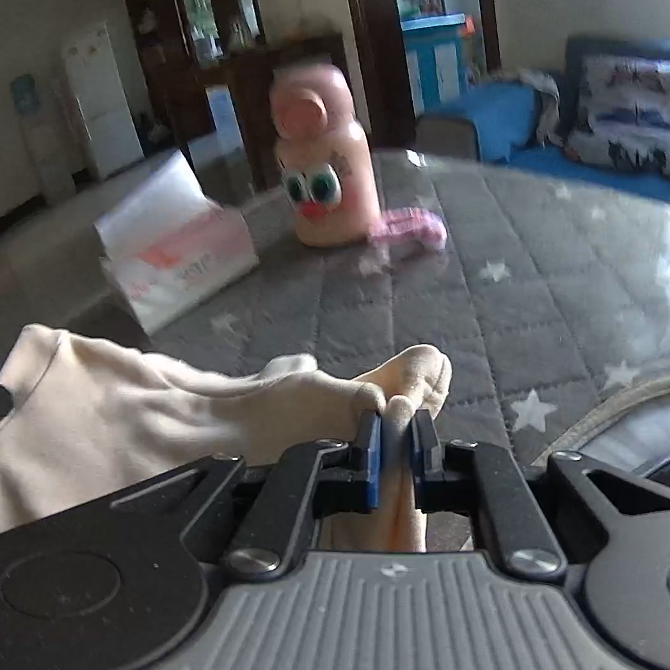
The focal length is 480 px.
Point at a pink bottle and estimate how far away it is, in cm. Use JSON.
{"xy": [324, 159], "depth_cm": 37.0}
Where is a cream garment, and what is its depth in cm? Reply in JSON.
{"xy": [71, 379], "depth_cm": 23.4}
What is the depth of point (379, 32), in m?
2.306
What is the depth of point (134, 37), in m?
3.600
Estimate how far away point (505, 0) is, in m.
1.672
